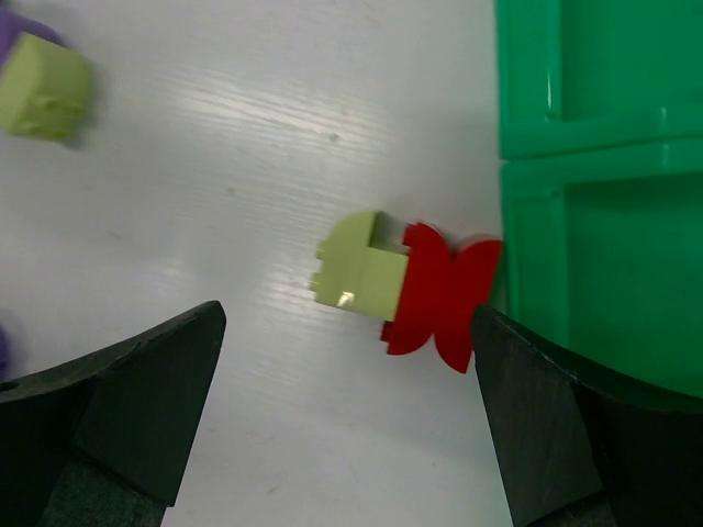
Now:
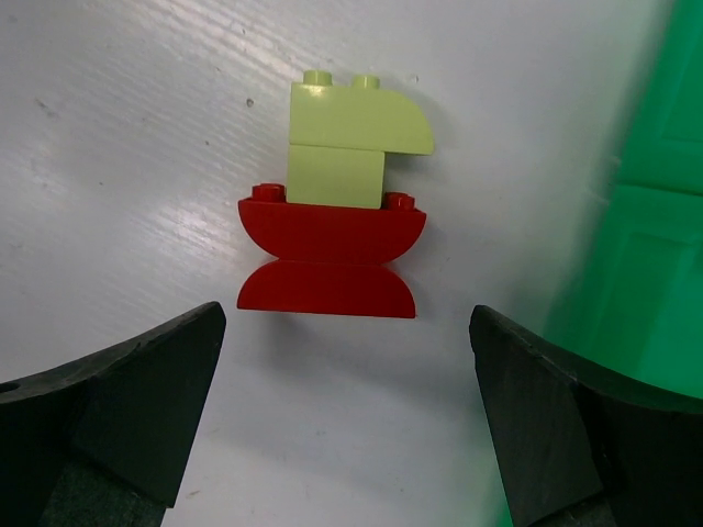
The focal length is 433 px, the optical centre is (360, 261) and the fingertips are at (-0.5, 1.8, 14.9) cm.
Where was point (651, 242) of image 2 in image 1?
[529, 203]
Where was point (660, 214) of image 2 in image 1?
[528, 180]
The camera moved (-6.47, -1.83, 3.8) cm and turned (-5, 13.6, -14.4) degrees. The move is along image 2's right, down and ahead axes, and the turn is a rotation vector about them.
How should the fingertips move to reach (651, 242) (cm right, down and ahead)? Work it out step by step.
In image 1: (529, 203)
Lens distortion: small
Corrected for the turn = (529, 203) rotated by (5, -13.6, 14.4) degrees = (434, 199)
Disparity in x = 434 - 651 = -217 px
Pixels from centre = 434 - 360 = 74 px
Depth = (focal length * move right - pixels from centre * move ahead) / disparity = (433 * (-6.47) - 74 * 3.8) / (-217) = (-2801.51 - 281.2) / (-217) = -3082.71 / (-217) = 14.2 cm
Right of the camera ≈ 9.7 cm
Down from the camera ≈ -0.6 cm
From the fingertips = (right, down, depth) - fingertips = (9.7, -0.6, 14.2) - (-0.5, 1.8, 14.9) = (10.2, -2.4, -0.7) cm
Would the fingertips close on that exact spot? no
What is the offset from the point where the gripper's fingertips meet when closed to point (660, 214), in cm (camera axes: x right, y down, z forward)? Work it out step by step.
In image 1: (528, 180)
Lens distortion: small
Corrected for the turn = (528, 180) rotated by (5, -13.6, 14.4) degrees = (439, 177)
Disparity in x = 439 - 660 = -221 px
Pixels from centre = 439 - 360 = 79 px
Depth = (focal length * move right - pixels from centre * move ahead) / disparity = (433 * (-6.47) - 79 * 3.8) / (-221) = (-2801.51 - 300.2) / (-221) = -3101.71 / (-221) = 14.0 cm
Right of the camera ≈ 9.9 cm
Down from the camera ≈ -1.5 cm
From the fingertips = (right, down, depth) - fingertips = (9.9, -1.5, 14.0) - (-0.5, 1.8, 14.9) = (10.4, -3.3, -0.9) cm
Would the fingertips close on that exact spot? no
